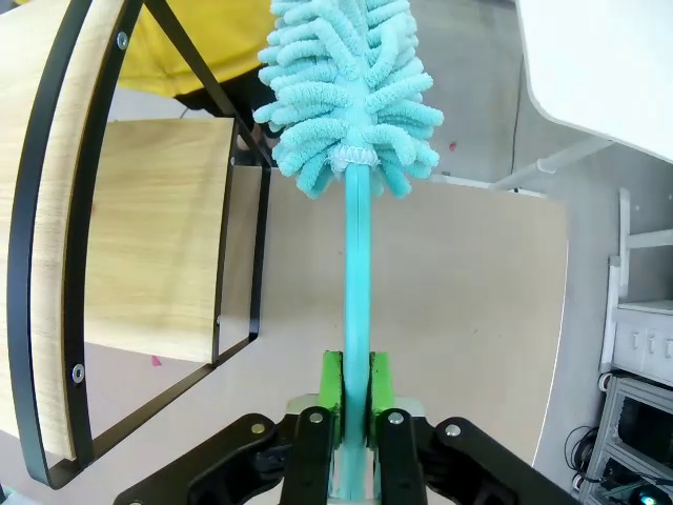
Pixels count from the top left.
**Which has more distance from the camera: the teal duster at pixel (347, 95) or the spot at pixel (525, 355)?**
The spot at pixel (525, 355)

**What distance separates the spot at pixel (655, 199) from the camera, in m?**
Roughly 1.175 m

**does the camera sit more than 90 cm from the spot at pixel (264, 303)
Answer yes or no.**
No

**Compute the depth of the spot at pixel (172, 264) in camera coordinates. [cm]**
Roughly 30.0 cm

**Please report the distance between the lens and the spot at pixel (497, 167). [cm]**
Roughly 124.8 cm

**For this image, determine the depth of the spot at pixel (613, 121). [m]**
Roughly 0.383 m

